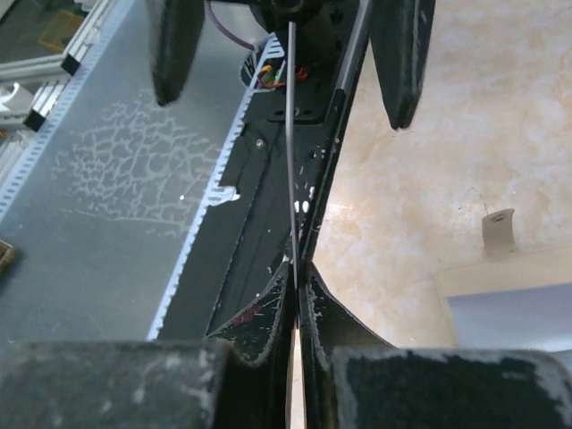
Comparing how far the spot at column 239, row 97 and the spot at column 567, row 155 are from the camera, the farther is the spot at column 239, row 97.
Relative to the camera, the spot at column 421, row 176 sits at a depth of thirty-four centimetres.
Between the spot at column 138, row 298 and the spot at column 266, row 321, the lens is nearest to the spot at column 266, row 321.
In terms of distance to the camera, between the spot at column 99, row 328 and the spot at column 270, row 338 the larger belongs to the spot at column 99, row 328.
